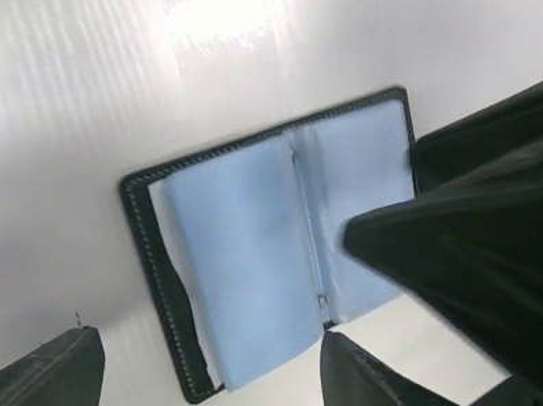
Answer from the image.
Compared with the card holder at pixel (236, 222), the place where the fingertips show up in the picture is lower.
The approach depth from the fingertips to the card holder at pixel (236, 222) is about 8.1 centimetres.
